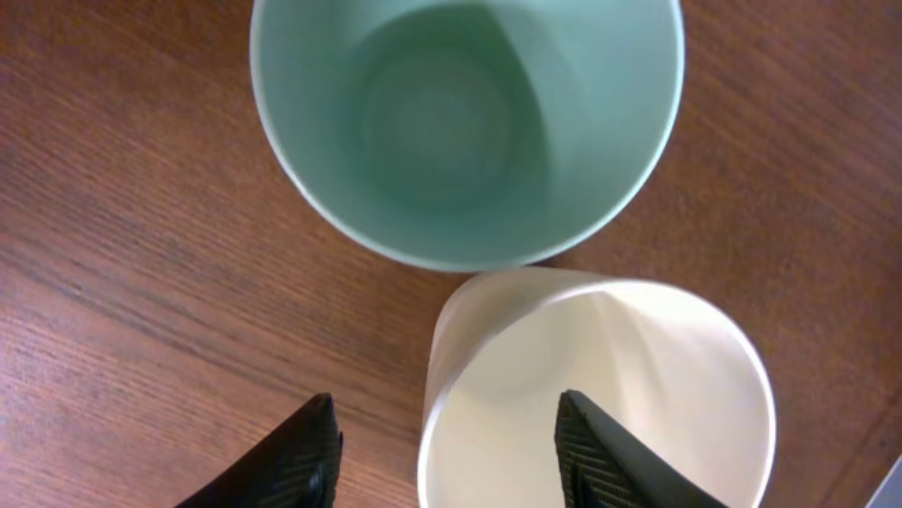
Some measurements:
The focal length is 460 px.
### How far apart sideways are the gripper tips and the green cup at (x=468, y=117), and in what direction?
6 mm to the right

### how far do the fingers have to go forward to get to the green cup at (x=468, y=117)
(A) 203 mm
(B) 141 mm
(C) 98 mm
C

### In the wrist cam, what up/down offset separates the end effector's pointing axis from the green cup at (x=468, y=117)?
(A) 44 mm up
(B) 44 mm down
A

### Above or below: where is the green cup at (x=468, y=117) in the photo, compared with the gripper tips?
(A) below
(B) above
B

